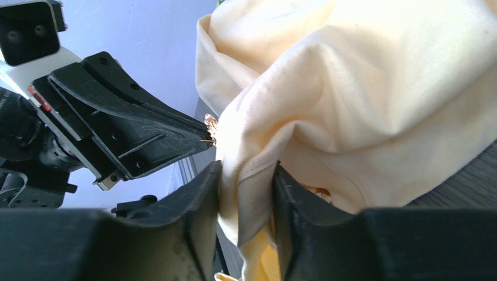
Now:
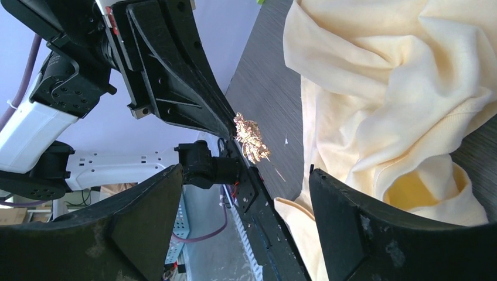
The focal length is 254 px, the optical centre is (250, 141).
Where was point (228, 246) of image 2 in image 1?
out of view
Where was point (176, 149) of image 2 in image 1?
[116, 211]
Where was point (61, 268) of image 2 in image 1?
on the gripper
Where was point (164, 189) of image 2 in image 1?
on the gripper
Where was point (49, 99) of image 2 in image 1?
moved
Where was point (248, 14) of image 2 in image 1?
hidden
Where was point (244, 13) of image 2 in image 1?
hidden
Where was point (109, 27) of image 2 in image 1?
moved
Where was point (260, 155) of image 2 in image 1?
moved
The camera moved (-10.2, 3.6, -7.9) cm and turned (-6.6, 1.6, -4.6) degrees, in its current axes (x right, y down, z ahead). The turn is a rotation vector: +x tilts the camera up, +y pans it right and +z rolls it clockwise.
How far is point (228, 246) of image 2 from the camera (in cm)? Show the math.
Same point in image 1: out of view, so can't triangulate
Depth ≈ 59.7 cm
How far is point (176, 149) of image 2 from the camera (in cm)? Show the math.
Same point in image 1: (116, 211)
Lens distortion: small
Corrected for the turn = (116, 211) rotated by (6.6, -1.6, 4.6) degrees = (106, 170)
Shift in x = 106 − 176 = -70 px
Pixels from centre = 106 − 250 = -144 px
Depth = (focal length × move right − pixels from centre × move ahead) ÷ shift = (254 × (-10.2) − (-144) × (-7.9)) ÷ (-70) = (-2590.8 − 1137.6) ÷ (-70) = -3728.4 ÷ (-70) = 53.3 cm
